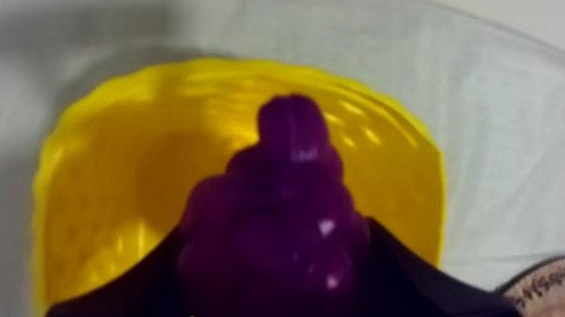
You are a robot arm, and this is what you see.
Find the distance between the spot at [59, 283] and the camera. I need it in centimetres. 16.0
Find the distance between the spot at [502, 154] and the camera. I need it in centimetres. 31.3
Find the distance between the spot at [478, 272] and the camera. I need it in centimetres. 30.6
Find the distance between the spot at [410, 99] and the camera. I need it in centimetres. 29.7
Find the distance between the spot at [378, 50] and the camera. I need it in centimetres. 29.4
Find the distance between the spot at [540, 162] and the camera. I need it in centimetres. 32.2
